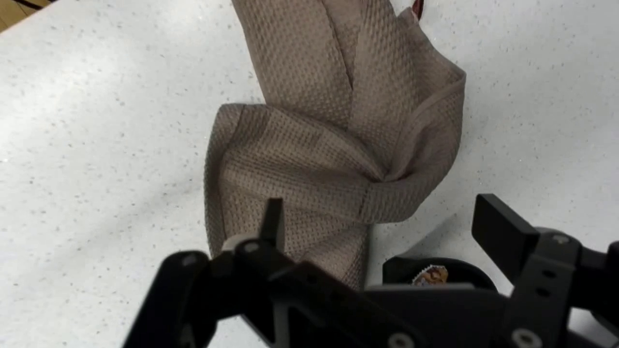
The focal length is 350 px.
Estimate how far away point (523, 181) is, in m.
0.377
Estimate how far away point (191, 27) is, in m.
0.271
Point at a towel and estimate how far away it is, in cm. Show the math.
Position in the image: (342, 149)
Edges: (215, 118), (454, 158)
Size in pixels = √((454 - 215)² + (158 - 118)²) = 242 px
Physical size ≈ 18.1 cm
Distance = focal length × physical size / size in pixels = 350 × 18.1 / 242 = 26.2 cm
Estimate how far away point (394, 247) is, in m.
0.351
